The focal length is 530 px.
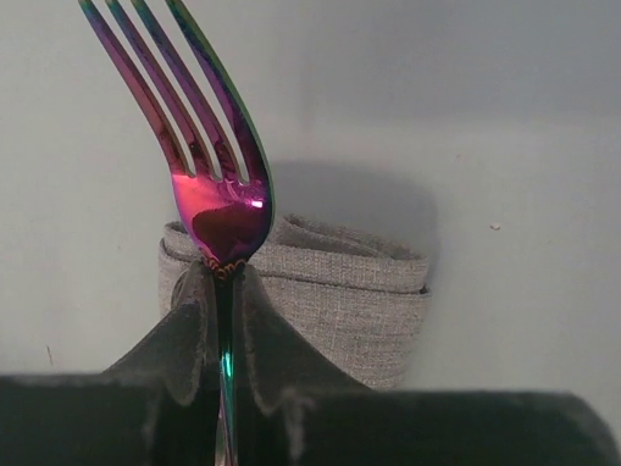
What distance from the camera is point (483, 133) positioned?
0.170 metres

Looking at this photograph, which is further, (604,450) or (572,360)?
(572,360)

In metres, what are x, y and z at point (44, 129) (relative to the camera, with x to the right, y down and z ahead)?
(-0.117, -0.045, 0.216)

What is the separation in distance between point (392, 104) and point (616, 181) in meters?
0.068

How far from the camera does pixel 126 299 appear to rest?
0.223 metres

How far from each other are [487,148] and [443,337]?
0.212 ft

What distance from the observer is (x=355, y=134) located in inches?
7.12

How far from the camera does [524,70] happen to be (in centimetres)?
16.4

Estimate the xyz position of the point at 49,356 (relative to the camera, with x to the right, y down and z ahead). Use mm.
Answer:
(-128, 61, 243)

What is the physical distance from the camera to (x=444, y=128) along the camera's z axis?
0.173 meters

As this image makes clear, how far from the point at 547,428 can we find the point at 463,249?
0.149 meters

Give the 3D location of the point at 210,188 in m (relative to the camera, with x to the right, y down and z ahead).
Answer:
(-0.024, -0.011, 0.123)

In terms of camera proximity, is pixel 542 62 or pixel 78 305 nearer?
pixel 542 62

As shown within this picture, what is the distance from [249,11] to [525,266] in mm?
125

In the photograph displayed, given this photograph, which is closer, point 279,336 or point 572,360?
point 279,336

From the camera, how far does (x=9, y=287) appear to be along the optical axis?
0.242m

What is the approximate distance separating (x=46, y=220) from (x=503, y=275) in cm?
18.8

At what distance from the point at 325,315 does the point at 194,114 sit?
0.080 metres

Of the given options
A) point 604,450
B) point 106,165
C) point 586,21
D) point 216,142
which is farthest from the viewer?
point 106,165

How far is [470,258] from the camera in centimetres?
18.0

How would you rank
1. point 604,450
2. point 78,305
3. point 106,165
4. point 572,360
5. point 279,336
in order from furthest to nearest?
1. point 78,305
2. point 106,165
3. point 572,360
4. point 279,336
5. point 604,450

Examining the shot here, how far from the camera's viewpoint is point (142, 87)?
12.0 centimetres

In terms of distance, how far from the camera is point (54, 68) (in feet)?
0.683
